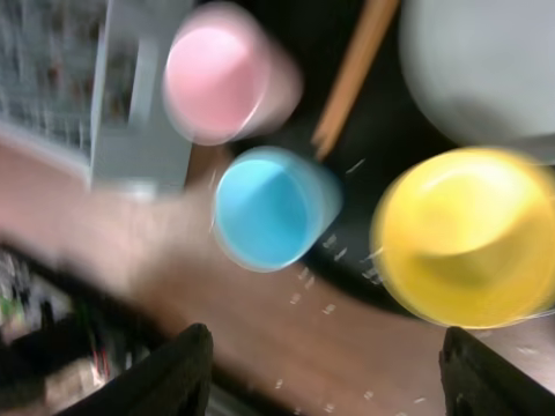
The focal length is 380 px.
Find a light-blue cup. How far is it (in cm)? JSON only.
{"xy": [279, 198], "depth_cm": 29.9}
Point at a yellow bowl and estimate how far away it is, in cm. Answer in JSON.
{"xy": [478, 230], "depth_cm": 29.0}
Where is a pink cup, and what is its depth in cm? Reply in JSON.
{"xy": [230, 80], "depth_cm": 29.5}
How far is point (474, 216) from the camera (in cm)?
28.9
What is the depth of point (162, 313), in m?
0.424
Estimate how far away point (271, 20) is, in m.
0.326
